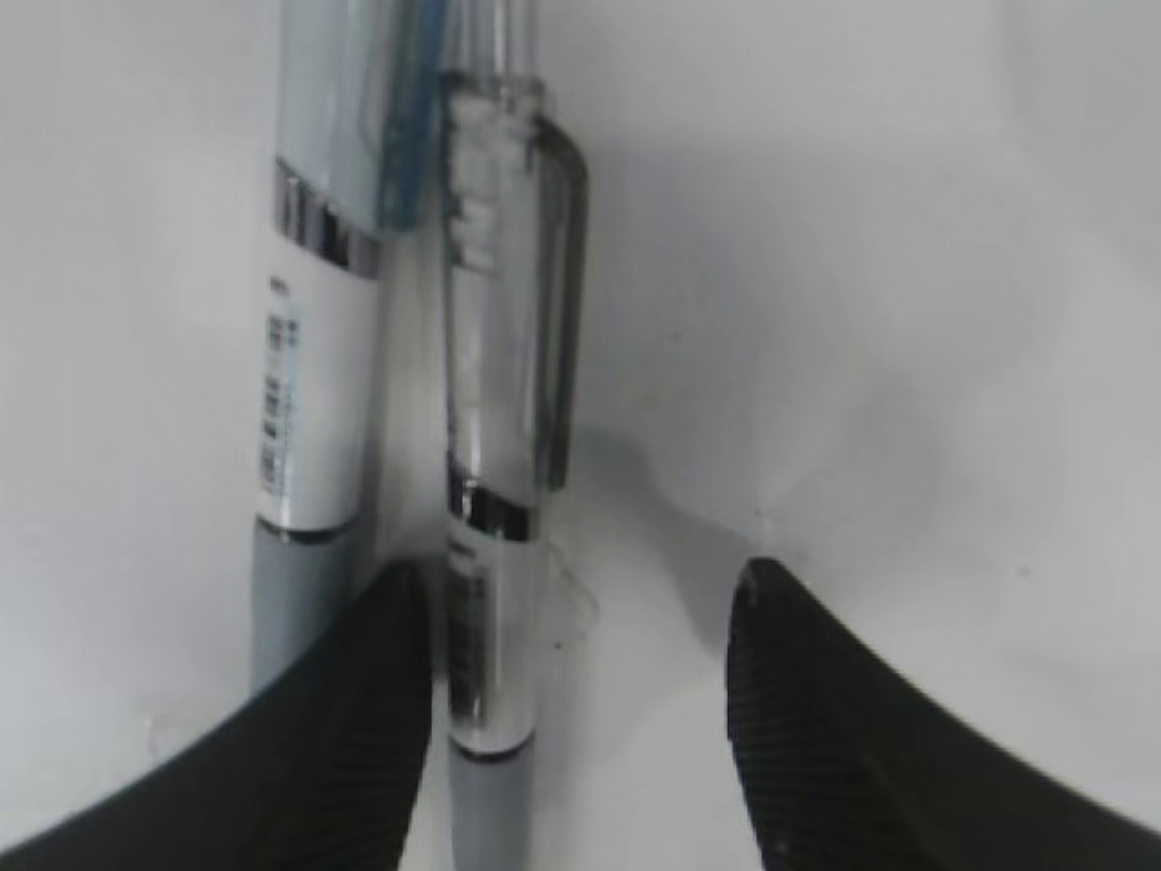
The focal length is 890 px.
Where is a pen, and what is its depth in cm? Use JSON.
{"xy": [514, 171], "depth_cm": 9.1}
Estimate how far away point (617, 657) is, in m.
0.127
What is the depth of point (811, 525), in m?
0.121
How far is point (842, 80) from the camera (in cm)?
9.9
